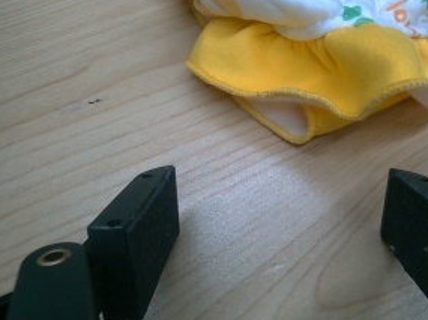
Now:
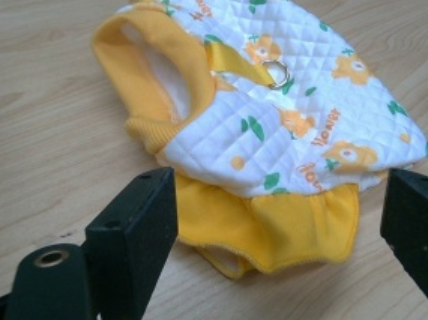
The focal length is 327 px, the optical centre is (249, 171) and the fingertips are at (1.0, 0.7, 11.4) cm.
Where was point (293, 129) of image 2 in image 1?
out of view
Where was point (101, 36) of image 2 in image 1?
out of view
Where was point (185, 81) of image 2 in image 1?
out of view
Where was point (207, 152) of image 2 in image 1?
out of view
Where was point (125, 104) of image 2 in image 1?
out of view
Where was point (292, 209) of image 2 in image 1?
[383, 36]
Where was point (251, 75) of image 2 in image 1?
out of view
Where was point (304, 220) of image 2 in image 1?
[401, 45]
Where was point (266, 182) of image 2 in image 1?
[345, 13]
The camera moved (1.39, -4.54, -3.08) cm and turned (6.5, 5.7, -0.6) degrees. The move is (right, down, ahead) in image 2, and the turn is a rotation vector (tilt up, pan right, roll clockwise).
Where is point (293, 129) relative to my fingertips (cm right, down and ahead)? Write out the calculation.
Match in image 1: out of view, so can't triangulate
Depth by eye ≈ 19.3 cm
Right of the camera = (x − centre x) × depth / focal length = (293 − 249) × 19.3 / 327 = 2.6 cm
Down from the camera = (y − centre y) × depth / focal length = (129 − 171) × 19.3 / 327 = -2.5 cm
Offset = (right, down, depth) − fingertips = (2.6, -2.5, 19.3) − (1.0, 0.7, 11.4) = (1.6, -3.2, 7.9) cm
Is that point where the fingertips would close? no
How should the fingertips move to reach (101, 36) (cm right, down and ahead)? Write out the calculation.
Match in image 1: out of view, so can't triangulate
Depth by eye ≈ 19.8 cm
Right of the camera = (x − centre x) × depth / focal length = (101 − 249) × 19.8 / 327 = -9.0 cm
Down from the camera = (y − centre y) × depth / focal length = (36 − 171) × 19.8 / 327 = -8.2 cm
Offset = (right, down, depth) − fingertips = (-9.0, -8.2, 19.8) − (1.0, 0.7, 11.4) = (-10.0, -8.9, 8.4) cm
Is that point where the fingertips would close? no
